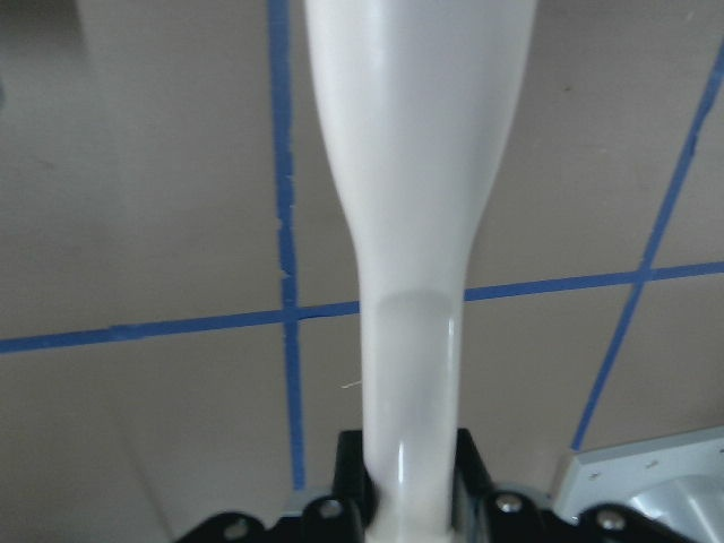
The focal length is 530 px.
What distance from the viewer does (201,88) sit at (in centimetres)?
24.1

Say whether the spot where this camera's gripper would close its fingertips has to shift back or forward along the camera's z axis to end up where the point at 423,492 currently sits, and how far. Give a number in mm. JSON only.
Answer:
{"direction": "back", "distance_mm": 29}

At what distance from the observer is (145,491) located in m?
0.378

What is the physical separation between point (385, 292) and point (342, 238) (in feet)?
0.592

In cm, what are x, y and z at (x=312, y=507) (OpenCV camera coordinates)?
(-1.1, 5.0, 11.3)

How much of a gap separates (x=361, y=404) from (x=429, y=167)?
0.958ft

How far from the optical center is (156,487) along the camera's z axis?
377mm

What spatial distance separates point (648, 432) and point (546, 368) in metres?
0.159

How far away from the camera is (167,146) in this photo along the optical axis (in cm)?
25.2

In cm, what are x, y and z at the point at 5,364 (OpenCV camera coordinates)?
(-20.4, 5.2, 29.8)

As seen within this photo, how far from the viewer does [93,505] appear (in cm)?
37.4

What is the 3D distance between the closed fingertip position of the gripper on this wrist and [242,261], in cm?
16.9

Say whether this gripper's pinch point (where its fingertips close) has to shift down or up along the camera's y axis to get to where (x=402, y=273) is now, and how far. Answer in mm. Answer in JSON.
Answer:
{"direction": "up", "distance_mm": 58}

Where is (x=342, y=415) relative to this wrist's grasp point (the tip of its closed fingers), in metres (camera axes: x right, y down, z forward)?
(-0.028, 0.045, 0.217)

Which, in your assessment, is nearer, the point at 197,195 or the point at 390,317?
the point at 390,317

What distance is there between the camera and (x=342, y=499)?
117 millimetres

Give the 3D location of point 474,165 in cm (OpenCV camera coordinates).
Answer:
(2.4, -2.3, 11.2)

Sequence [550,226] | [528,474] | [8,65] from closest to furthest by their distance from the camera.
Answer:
[8,65] → [550,226] → [528,474]

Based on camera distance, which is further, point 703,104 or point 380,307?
point 703,104

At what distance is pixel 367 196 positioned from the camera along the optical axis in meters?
0.115

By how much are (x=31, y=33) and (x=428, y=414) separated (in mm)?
222

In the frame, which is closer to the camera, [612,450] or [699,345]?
[699,345]

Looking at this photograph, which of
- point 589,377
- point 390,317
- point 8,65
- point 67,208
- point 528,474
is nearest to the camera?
point 390,317

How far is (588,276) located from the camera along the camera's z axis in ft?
1.166

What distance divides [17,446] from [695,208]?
46.2cm

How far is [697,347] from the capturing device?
1.386 feet

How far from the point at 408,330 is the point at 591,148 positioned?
0.764ft
